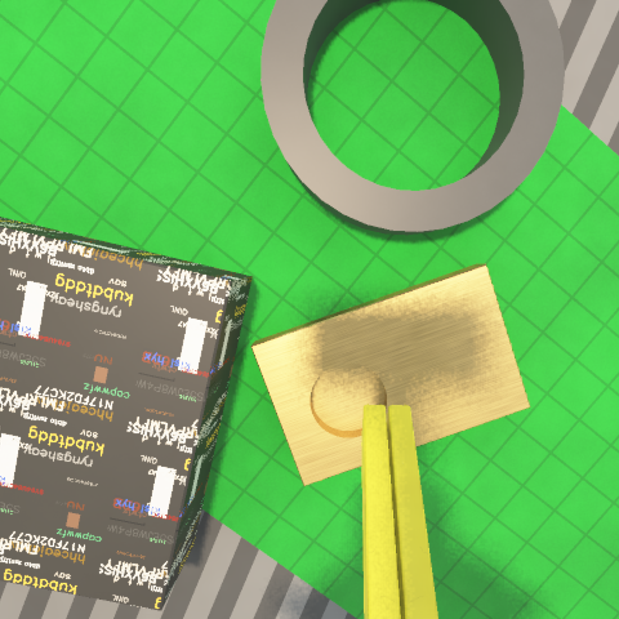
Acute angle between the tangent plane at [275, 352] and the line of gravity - 90°
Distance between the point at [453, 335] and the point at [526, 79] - 9.4 centimeters
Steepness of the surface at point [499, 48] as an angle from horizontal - 90°
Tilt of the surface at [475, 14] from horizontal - 90°
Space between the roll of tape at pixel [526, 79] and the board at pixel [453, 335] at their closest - 1.8 centimeters
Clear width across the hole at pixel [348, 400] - 3.0 centimeters
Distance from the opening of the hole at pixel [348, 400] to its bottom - 0.8 centimeters
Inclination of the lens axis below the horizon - 83°
